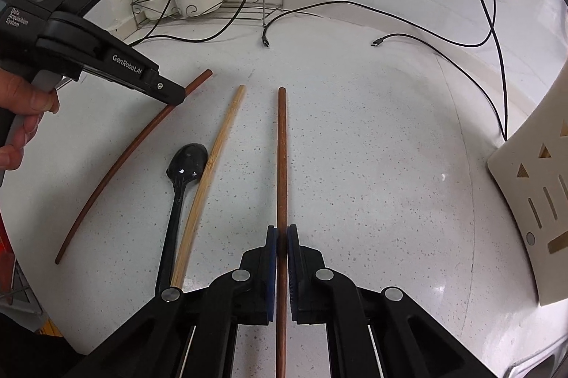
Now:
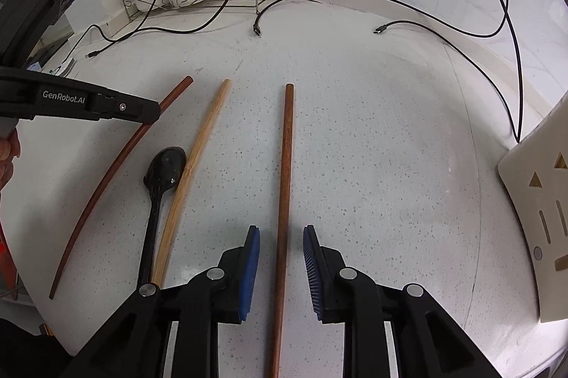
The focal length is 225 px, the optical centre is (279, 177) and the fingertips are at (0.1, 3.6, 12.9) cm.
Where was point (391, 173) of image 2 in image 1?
[391, 167]
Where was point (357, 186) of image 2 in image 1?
[363, 178]
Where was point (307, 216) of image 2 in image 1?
[321, 204]
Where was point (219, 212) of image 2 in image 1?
[241, 201]
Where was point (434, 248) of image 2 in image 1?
[433, 231]
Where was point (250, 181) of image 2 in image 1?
[269, 174]
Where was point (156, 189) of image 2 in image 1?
[180, 180]
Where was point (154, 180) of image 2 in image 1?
[177, 172]
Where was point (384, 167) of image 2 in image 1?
[385, 162]
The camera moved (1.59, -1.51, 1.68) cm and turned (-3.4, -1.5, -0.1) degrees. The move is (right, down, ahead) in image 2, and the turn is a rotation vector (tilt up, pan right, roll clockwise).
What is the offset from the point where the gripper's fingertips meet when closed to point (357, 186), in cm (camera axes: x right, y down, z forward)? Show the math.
Same point in image 1: (363, 178)
Lens distortion: small
Without the rotation = (363, 178) rotated by (3.4, 1.5, 0.1) degrees = (370, 165)
Parallax in y = 165 - 186 = -21 px
Pixels from centre = 165 - 177 = -12 px
Depth = (focal length × move down - pixels from centre × move ahead) / parallax = (225 × (-1.51) - (-12) × 1.68) / (-21) = (-339.75 - (-20.16)) / (-21) = -319.59 / (-21) = 15.2 cm
Right of the camera ≈ 5.5 cm
Down from the camera ≈ 0.6 cm
From the fingertips = (right, down, depth) - fingertips = (5.5, 0.6, 15.2) - (0.1, 3.6, 12.9) = (5.4, -3.0, 2.3) cm
Would closing now pinch that exact spot? no
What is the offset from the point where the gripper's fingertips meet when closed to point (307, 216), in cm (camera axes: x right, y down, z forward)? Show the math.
Same point in image 1: (321, 204)
Lens distortion: small
Without the rotation = (321, 204) rotated by (3.4, 1.5, 0.1) degrees = (327, 191)
Parallax in y = 191 - 216 = -25 px
Pixels from centre = 191 - 177 = 14 px
Depth = (focal length × move down - pixels from centre × move ahead) / parallax = (225 × (-1.51) - 14 × 1.68) / (-25) = (-339.75 - 23.52) / (-25) = -363.27 / (-25) = 14.5 cm
Right of the camera = (x - centre x) × depth / focal length = (307 - 279) × 14.5 / 225 = 1.8 cm
Down from the camera = (y - centre y) × depth / focal length = (216 - 177) × 14.5 / 225 = 2.5 cm
From the fingertips = (right, down, depth) - fingertips = (1.8, 2.5, 14.5) - (0.1, 3.6, 12.9) = (1.7, -1.1, 1.6) cm
Would closing now pinch that exact spot? no
